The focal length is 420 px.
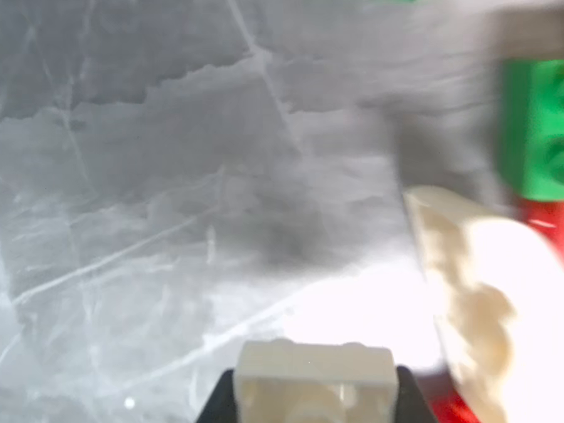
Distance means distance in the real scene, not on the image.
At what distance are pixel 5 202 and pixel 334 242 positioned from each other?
0.097 meters

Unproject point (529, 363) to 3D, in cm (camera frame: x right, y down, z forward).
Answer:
(5.5, 3.1, 9.2)

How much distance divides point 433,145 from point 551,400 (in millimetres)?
62

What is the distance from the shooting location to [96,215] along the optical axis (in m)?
0.131

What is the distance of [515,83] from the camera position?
100mm

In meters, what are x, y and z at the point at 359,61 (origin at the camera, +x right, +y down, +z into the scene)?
(0.021, -0.038, 0.108)

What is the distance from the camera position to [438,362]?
13.2cm

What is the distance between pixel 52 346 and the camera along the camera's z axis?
5.76 inches

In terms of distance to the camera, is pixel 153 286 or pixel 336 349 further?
pixel 153 286

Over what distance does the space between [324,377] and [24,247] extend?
106 mm

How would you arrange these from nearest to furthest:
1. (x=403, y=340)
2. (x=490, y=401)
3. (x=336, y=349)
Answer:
(x=336, y=349), (x=490, y=401), (x=403, y=340)

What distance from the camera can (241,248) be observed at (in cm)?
12.9

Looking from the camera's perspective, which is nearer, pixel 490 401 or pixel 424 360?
pixel 490 401

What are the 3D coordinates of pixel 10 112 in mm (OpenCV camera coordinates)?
(-76, -27, 124)

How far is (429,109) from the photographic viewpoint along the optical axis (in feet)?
0.359

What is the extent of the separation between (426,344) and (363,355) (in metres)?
0.061

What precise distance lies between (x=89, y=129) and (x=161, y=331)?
0.200ft

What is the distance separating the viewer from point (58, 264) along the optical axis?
137 millimetres

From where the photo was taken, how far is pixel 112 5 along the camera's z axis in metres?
0.111

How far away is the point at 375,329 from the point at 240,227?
50 millimetres

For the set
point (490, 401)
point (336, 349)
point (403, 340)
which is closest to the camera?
point (336, 349)

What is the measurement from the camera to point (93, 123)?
0.401 ft
